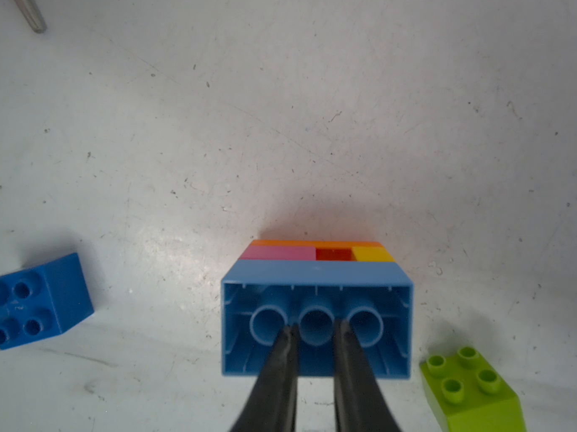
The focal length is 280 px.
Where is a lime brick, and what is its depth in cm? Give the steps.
Location: (472, 390)
Opposite edges: (433, 403), (509, 386)
Span in the image = √((509 − 433)² + (403 − 386)²) = 78 px
True span ≈ 3.3 cm
Depth = focal length × true span / span in the image = 280 × 3.3 / 78 = 11.8 cm
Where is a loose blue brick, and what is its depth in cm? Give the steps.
Location: (35, 301)
Opposite edges: (25, 269), (46, 337)
Span in the image = √((46 − 25)² + (337 − 269)²) = 71 px
True span ≈ 3.0 cm
Depth = focal length × true span / span in the image = 280 × 3.0 / 71 = 11.8 cm
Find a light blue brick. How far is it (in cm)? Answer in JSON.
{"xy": [317, 273], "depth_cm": 10.5}
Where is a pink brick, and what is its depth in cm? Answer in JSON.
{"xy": [277, 252], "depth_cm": 12.3}
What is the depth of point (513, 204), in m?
0.144
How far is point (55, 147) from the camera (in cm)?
14.0
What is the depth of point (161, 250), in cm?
14.3
